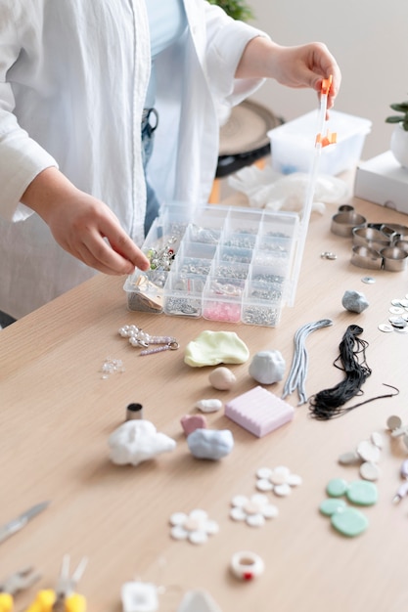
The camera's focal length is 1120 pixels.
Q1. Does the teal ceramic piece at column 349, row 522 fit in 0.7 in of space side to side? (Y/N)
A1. N

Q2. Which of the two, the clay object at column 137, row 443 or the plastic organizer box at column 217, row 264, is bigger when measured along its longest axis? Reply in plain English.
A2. Looks like the plastic organizer box.

